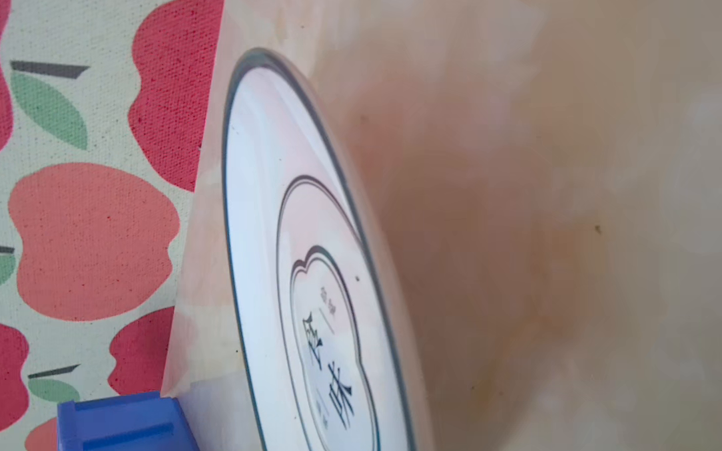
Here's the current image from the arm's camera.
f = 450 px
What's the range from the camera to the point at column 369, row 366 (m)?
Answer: Depth: 0.122 metres.
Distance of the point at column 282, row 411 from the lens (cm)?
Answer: The depth is 20.4 centimetres.
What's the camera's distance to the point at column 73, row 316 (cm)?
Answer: The depth is 52.9 centimetres.
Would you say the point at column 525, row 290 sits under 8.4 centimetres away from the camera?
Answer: no
